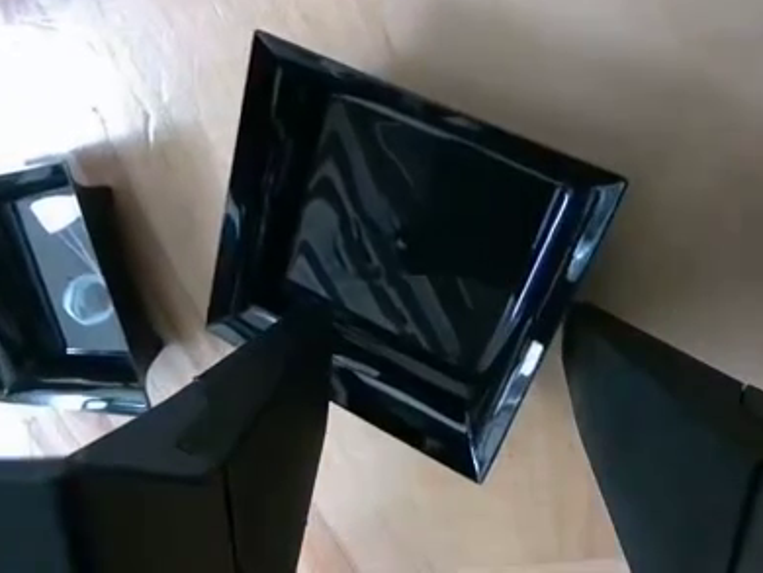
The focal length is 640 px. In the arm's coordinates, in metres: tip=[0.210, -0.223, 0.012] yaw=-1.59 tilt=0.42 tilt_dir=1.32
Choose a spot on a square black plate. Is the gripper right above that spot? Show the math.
Square black plate: at (415, 223)
Going straight down, the gripper lands at: (467, 324)
Error right in the image ≈ -0.009 m
Error up in the image ≈ 0.018 m
Image right, in the arm's axes = (cos(yaw), sin(yaw)) = (cos(-1.59), sin(-1.59)) = (-0.019, -1.000)
Image up, in the arm's axes = (-sin(yaw), cos(yaw)) = (1.000, -0.019)
Move = error right × image right + error up × image up = -0.009 × (-0.019, -1.000) + 0.018 × (1.000, -0.019) = (0.018, 0.009) m
Target = tip + move = (0.210, -0.223) + (0.018, 0.009) = (0.228, -0.214) m
Distance to move = √(0.018² + 0.009²) = 0.02012 m
Lined up (within 0.02 m)? 0.02012 ≥ 0.02, so no
